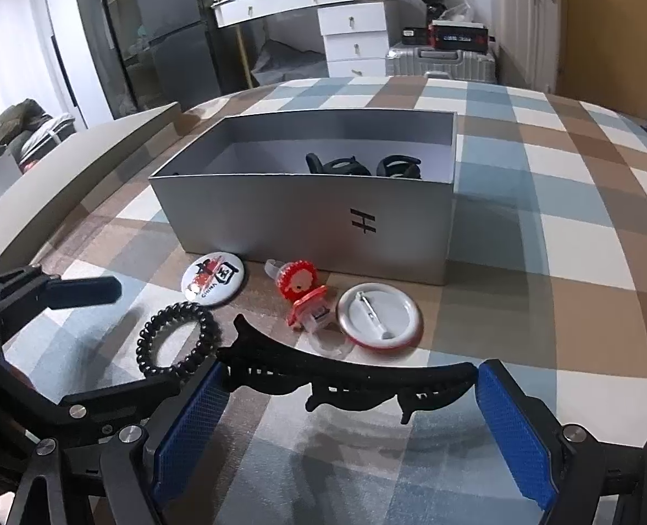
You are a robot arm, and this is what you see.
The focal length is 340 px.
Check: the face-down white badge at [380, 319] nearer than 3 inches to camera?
no
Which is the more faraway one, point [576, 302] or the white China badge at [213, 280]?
white China badge at [213, 280]
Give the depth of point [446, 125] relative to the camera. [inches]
7.9
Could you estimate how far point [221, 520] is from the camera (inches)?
4.1
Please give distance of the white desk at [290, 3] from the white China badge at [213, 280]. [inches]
68.4
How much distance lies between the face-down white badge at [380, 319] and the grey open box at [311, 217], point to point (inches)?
2.4
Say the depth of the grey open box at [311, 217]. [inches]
6.7
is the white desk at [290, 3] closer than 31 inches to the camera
no
